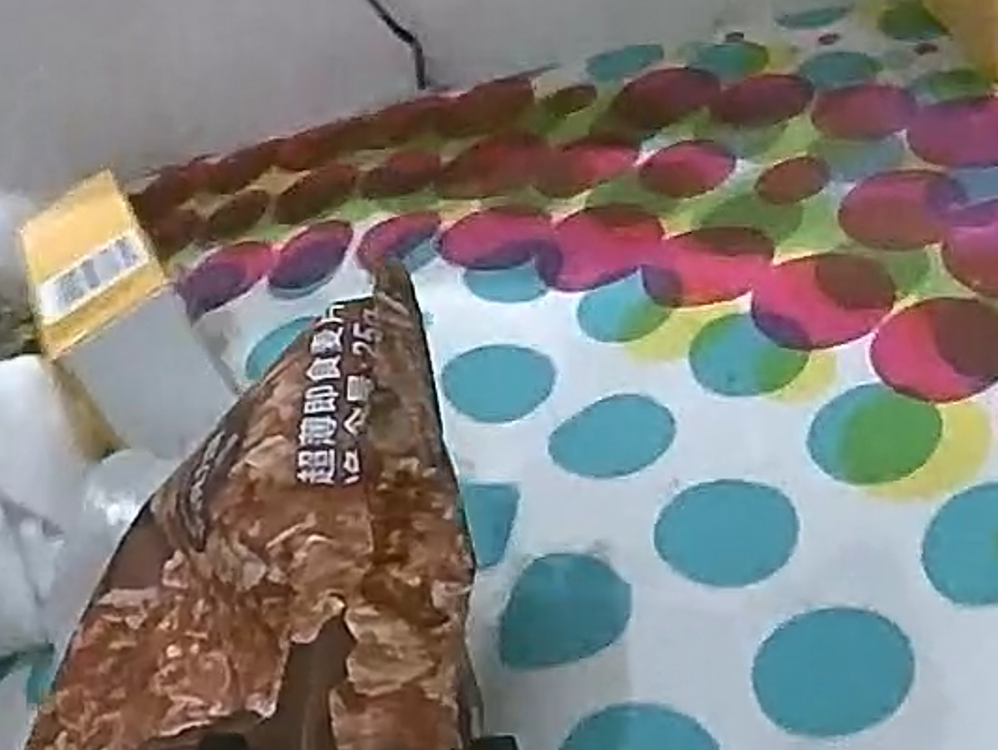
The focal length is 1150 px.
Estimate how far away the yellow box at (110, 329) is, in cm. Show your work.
Physical size ≈ 2.9 cm
Opposite edges: (52, 363), (174, 293)
Size in pixels = sqrt((174 - 52)^2 + (363 - 293)^2) = 141 px
Distance from the camera = focal length * physical size / size in pixels = 1150 * 2.9 / 141 = 23.7 cm
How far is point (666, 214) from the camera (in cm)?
25.8
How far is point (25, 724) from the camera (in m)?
0.232
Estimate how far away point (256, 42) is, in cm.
37.0
